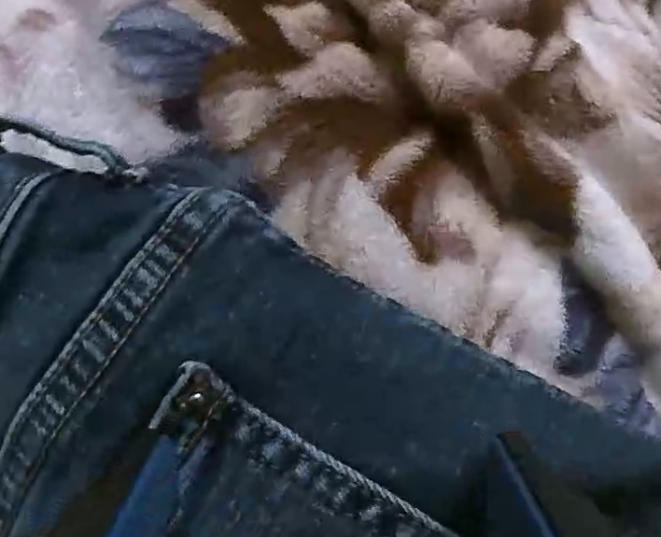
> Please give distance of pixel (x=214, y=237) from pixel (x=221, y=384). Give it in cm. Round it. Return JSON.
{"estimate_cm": 3}
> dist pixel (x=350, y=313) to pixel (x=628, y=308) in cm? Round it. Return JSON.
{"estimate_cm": 11}
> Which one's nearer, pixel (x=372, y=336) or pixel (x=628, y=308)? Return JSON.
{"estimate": "pixel (x=372, y=336)"}
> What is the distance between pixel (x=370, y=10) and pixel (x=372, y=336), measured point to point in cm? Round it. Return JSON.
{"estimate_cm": 11}
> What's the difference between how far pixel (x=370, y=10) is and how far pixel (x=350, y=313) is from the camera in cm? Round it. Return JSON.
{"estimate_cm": 4}
